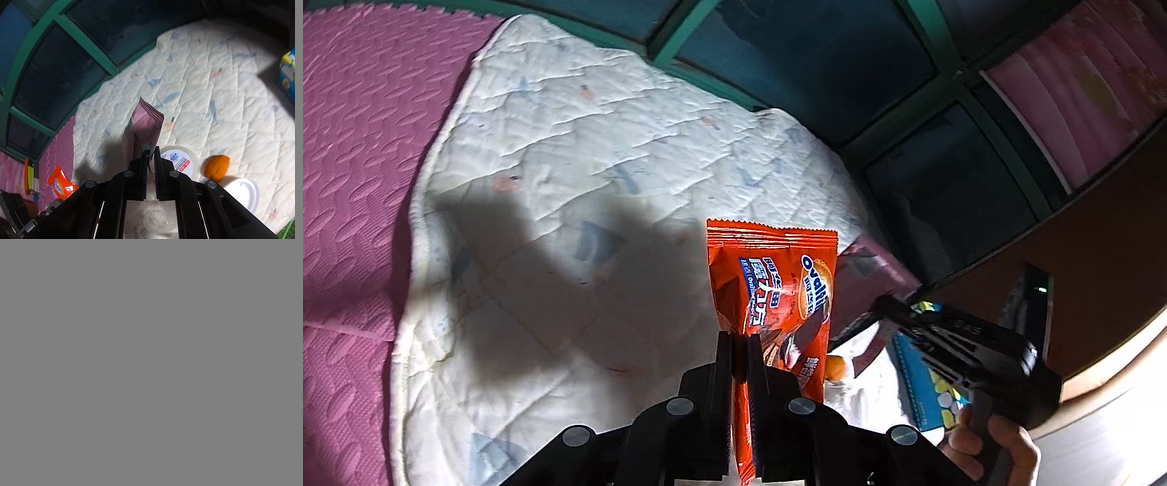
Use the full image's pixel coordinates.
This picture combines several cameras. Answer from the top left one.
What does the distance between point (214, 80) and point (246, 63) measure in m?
0.118

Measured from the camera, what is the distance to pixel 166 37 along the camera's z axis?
16.97 inches

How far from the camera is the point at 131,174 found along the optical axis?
76 millimetres

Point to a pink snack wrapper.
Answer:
[143,125]

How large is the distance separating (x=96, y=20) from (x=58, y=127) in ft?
2.222

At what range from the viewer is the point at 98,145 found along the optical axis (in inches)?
14.20

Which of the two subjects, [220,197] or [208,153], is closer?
[220,197]

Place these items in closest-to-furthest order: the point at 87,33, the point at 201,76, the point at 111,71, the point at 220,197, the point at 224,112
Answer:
the point at 220,197
the point at 224,112
the point at 201,76
the point at 87,33
the point at 111,71

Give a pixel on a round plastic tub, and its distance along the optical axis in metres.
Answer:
(179,161), 0.203 metres

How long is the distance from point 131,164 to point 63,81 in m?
0.606

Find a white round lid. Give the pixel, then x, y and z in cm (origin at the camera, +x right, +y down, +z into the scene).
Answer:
(243,193), at (15.7, 12.3, 12.7)

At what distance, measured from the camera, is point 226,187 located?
150 mm

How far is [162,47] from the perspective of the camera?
0.433 m

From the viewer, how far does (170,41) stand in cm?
42.1

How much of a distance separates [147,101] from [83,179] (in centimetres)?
32.5

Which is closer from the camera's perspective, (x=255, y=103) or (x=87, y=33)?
(x=255, y=103)

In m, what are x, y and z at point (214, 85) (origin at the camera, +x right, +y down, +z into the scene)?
(0.157, -0.080, 0.249)

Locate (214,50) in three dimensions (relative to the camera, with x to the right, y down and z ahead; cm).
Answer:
(20.8, -21.7, 29.3)

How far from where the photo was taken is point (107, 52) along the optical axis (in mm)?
467

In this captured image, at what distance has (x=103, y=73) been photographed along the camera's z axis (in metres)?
0.541
